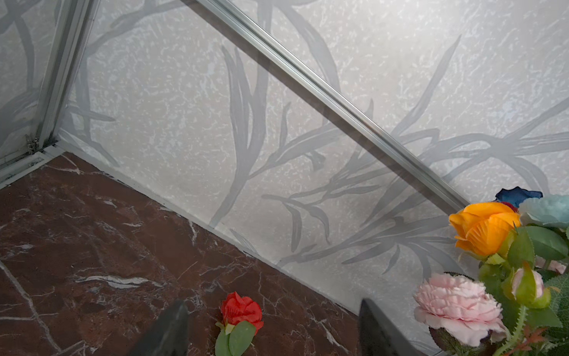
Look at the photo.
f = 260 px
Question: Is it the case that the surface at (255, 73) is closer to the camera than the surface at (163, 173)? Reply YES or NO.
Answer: YES

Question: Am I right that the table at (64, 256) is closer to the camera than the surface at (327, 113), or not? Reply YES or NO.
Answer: YES

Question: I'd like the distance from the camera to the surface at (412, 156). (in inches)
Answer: 20.5 inches

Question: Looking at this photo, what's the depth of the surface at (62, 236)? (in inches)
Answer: 15.4 inches

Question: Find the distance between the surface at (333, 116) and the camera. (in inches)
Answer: 20.7 inches

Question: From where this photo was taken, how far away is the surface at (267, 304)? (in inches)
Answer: 22.1 inches

